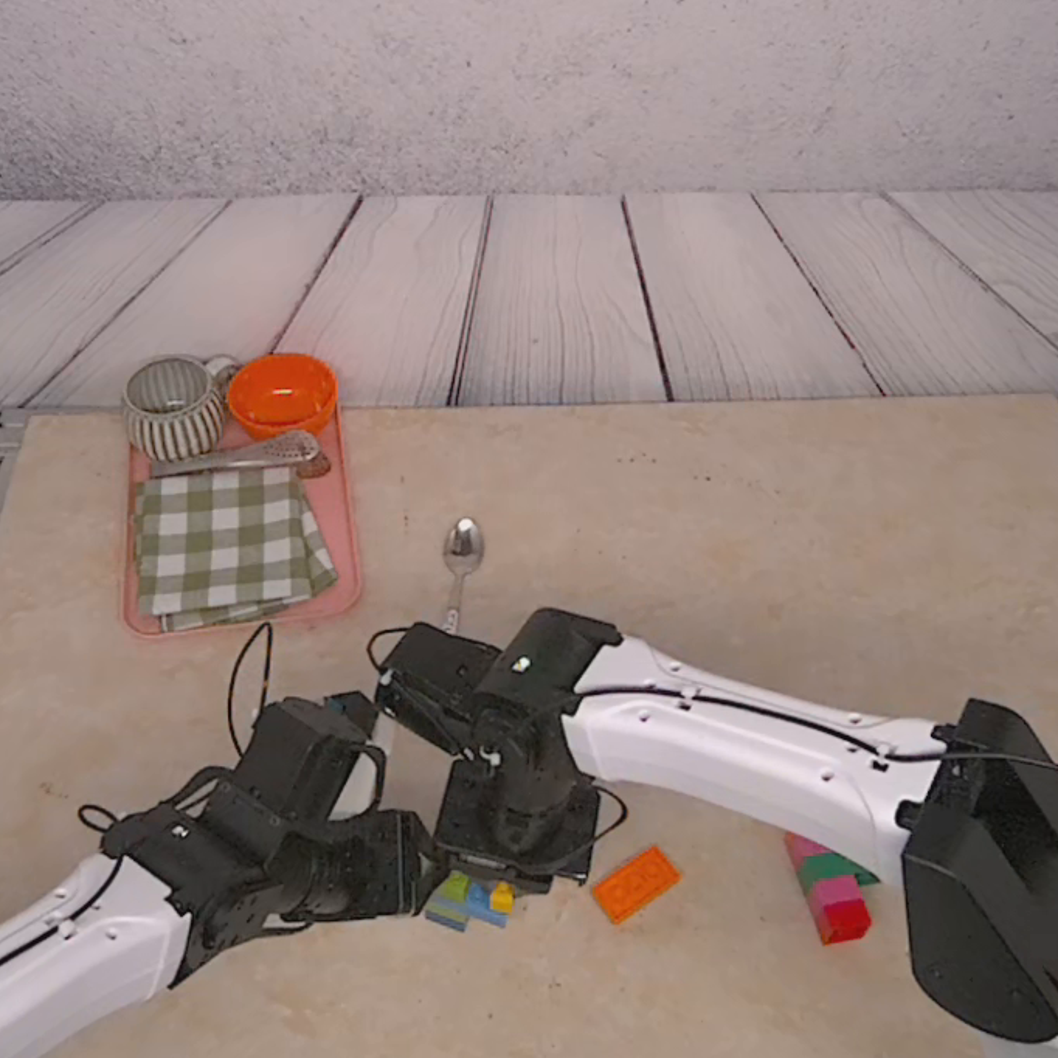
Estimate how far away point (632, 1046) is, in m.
0.831
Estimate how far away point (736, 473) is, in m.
1.190
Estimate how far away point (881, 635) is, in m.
1.062
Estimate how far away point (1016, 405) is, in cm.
125.4
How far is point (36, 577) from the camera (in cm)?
111.5
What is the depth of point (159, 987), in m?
0.578
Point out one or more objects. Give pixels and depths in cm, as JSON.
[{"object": "orange lego brick", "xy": [635, 886], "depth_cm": 90.3}, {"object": "green checkered cloth", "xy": [231, 540], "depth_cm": 111.8}, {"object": "striped grey mug", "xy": [172, 413], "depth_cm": 113.7}, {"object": "pink tray", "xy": [332, 495], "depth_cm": 115.7}, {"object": "metal utensil on tray", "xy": [297, 453], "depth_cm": 113.9}, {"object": "orange bowl", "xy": [273, 396], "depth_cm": 120.7}]
